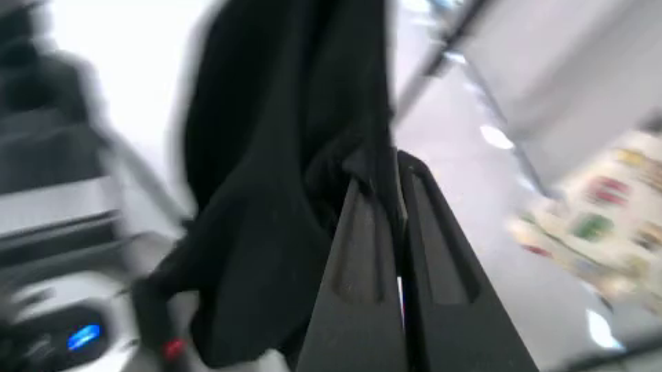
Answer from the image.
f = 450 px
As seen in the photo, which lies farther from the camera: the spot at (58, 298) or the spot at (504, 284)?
spot at (504, 284)
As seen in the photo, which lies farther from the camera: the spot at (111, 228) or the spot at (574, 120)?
spot at (574, 120)
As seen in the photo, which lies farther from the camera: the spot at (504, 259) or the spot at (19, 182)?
spot at (504, 259)
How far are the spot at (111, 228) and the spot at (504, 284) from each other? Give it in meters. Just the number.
1.20
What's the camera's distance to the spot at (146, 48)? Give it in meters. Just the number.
1.37
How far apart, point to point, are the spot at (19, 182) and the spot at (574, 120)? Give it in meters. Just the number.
1.62
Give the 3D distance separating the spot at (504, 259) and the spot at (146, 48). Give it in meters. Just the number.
1.32
